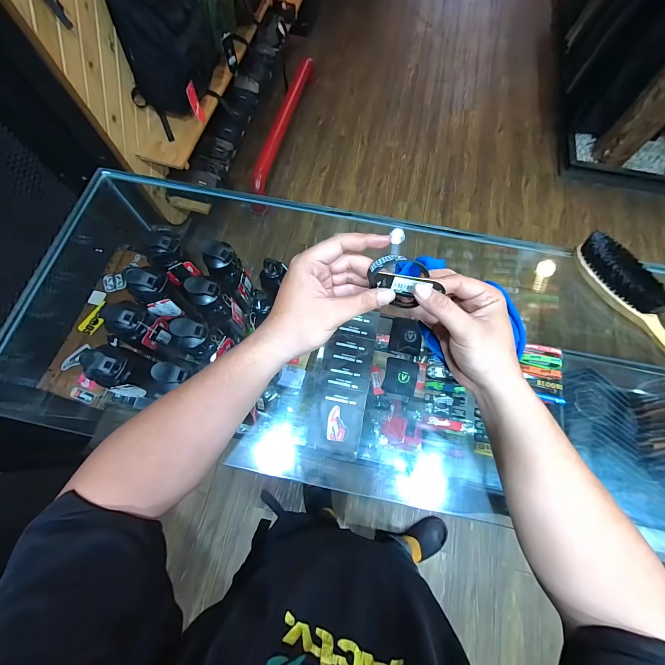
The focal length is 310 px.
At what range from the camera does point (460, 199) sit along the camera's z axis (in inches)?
83.35

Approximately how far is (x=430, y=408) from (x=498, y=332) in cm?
37.7

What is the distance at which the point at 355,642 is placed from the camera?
283 mm

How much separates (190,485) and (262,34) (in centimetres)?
246.1

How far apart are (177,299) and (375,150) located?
2168 millimetres

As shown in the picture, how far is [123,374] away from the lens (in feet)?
1.718

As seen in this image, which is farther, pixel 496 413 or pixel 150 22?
pixel 150 22

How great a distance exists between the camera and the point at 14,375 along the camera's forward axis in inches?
39.14

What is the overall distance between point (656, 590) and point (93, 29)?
184.8 centimetres

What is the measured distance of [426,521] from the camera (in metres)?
1.440

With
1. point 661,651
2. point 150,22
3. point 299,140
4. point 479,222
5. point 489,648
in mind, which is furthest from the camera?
point 299,140

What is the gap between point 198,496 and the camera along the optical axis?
1498mm

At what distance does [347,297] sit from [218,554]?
1.620 metres

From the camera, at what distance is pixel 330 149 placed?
225.3cm

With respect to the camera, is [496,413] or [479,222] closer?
[496,413]

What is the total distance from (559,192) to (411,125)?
3.845 feet

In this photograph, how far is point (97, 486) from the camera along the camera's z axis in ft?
0.991

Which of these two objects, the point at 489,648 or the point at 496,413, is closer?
the point at 496,413

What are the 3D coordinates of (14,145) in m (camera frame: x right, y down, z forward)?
(-0.993, -0.584, 0.974)

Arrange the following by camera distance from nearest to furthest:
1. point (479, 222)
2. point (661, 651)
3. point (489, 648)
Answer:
point (661, 651)
point (489, 648)
point (479, 222)

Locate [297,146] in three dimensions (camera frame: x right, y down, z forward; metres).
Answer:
(-0.250, -1.342, 2.249)

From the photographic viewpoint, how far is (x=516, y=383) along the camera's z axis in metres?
0.321

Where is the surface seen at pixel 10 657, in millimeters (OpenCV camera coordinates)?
(-206, 207, 199)
